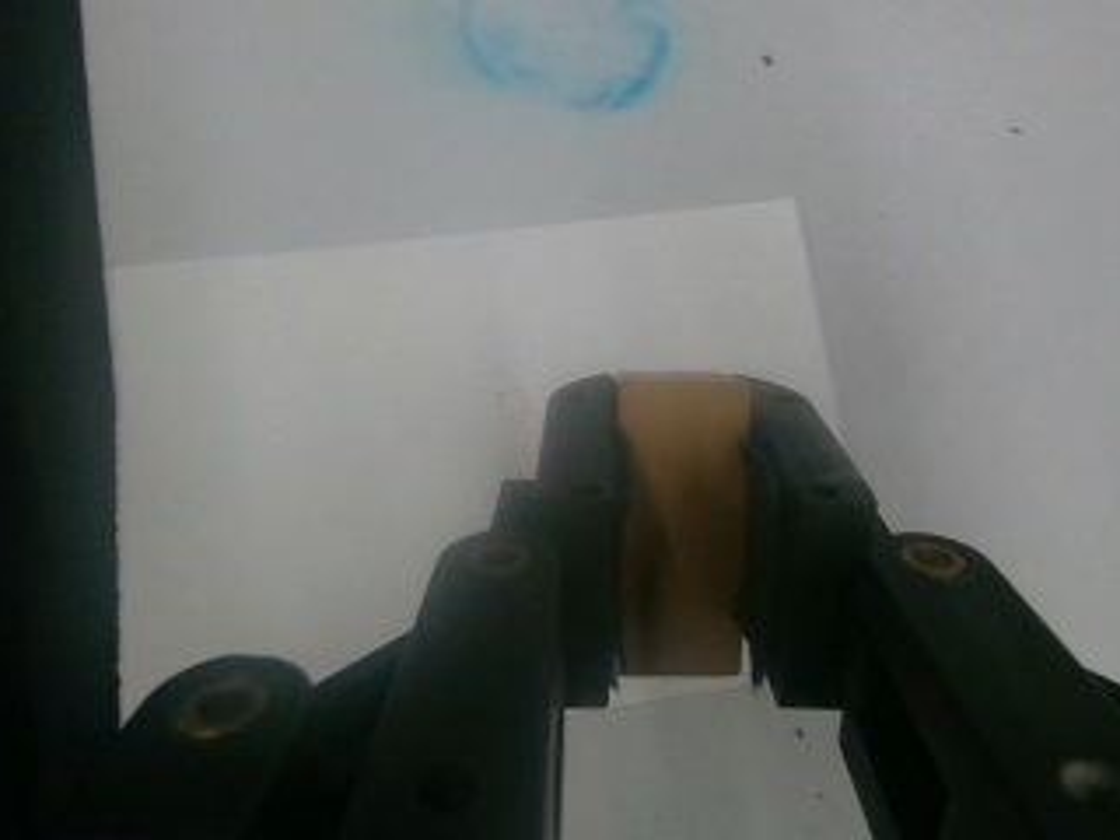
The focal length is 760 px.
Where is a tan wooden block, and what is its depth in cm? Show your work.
Pixel: (680, 526)
Opposite edges: (684, 376), (684, 673)
Span in pixels = 673 − 376 = 297 px
Physical span ≈ 3.8 cm
Depth = focal length × physical span / span in pixels = 760 × 3.8 / 297 = 9.7 cm
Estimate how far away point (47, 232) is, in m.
0.16
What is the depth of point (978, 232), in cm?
18.0
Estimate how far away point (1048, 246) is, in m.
0.18
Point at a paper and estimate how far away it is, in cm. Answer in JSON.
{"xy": [327, 456], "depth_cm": 15.6}
